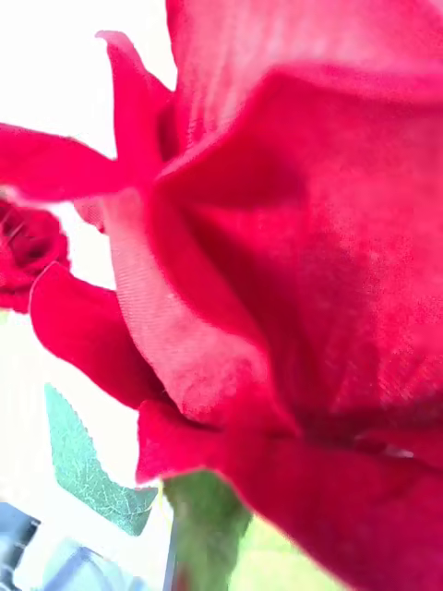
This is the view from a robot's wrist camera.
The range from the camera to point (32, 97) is 25.0 cm.
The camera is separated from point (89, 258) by 27.6 cm.
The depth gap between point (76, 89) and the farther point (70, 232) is 3.6 cm.
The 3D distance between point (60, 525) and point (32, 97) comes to 42.8 cm.
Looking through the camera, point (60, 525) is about 40.3 cm away.
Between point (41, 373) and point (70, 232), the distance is 14.4 cm.
